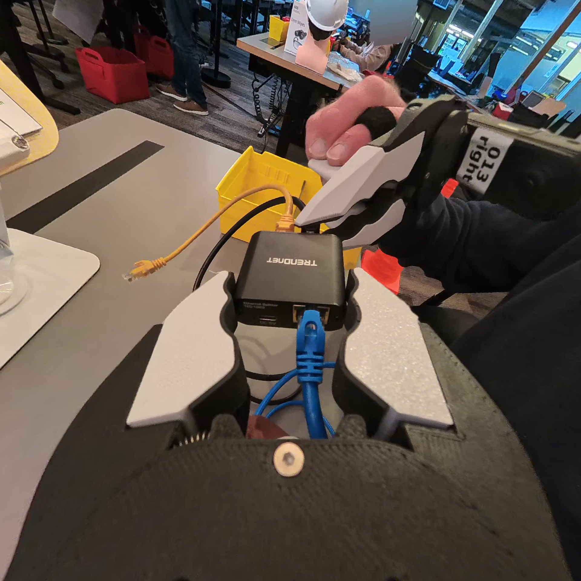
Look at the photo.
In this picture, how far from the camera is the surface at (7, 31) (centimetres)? Around 152cm.
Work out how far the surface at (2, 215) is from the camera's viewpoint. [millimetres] Around 301mm.
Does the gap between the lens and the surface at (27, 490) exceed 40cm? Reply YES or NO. NO.
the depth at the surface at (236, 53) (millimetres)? Around 4404mm.
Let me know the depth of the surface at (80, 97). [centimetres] Around 200cm.
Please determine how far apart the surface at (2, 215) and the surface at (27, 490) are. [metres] Around 0.31m.
